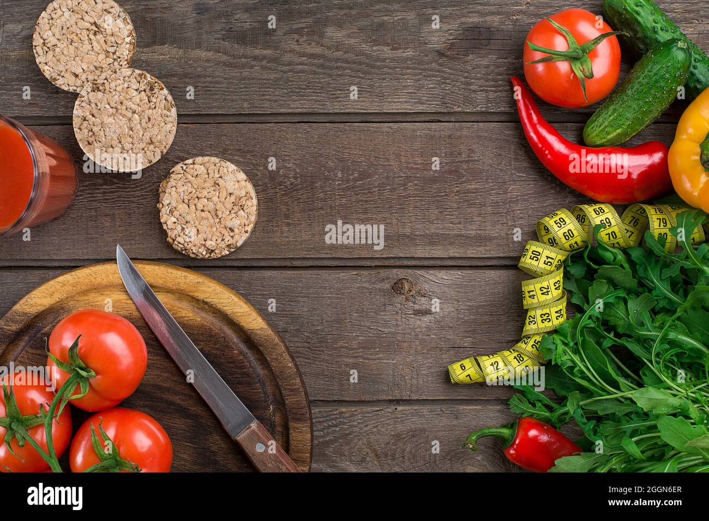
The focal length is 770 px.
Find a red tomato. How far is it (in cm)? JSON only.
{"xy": [125, 441], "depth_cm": 53.1}
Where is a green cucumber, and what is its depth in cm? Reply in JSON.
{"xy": [640, 95], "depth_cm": 57.7}
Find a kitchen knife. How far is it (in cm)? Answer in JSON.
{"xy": [203, 374], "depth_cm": 58.1}
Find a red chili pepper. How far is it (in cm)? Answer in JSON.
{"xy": [594, 162], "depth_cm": 59.0}
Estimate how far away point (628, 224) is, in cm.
59.7
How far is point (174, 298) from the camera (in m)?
0.59
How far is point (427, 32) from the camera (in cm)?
61.8
